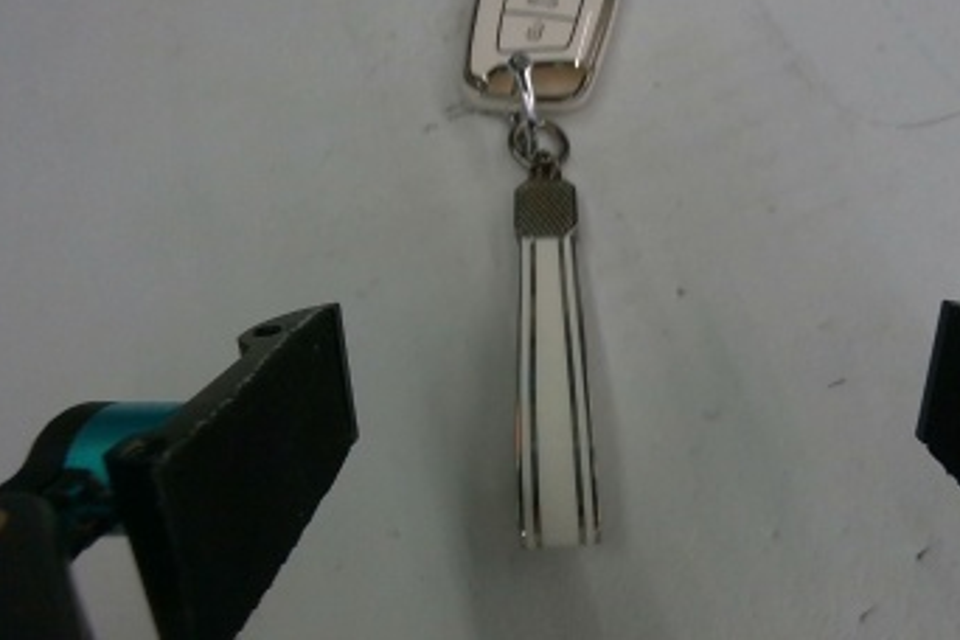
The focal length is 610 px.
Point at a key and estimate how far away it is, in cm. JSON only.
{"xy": [545, 4], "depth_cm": 18.1}
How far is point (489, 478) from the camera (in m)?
0.146
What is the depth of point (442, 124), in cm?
17.7
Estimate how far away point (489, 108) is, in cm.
17.9
